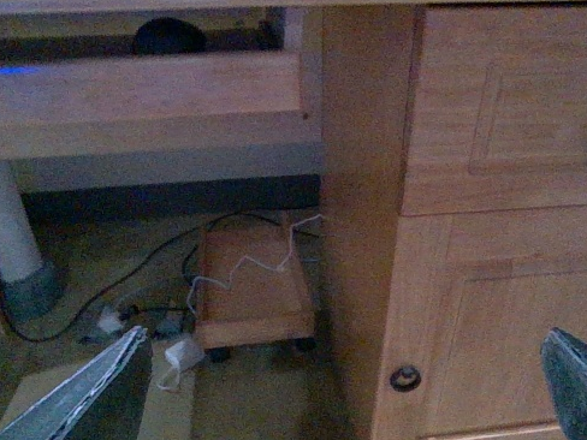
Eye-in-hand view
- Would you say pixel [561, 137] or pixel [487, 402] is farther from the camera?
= pixel [487, 402]
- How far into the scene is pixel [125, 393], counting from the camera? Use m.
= 0.087
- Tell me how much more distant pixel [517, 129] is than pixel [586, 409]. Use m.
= 0.372
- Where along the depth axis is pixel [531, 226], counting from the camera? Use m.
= 0.521
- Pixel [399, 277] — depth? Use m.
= 0.540
